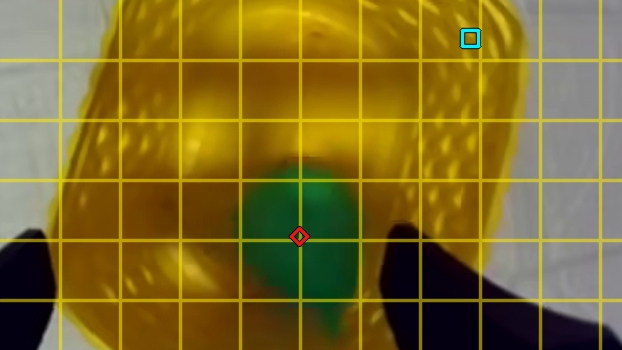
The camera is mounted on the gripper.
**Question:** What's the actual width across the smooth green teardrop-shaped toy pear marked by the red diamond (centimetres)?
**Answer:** 7.2 cm

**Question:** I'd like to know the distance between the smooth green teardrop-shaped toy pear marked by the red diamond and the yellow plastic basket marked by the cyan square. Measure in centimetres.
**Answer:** 12.8 cm

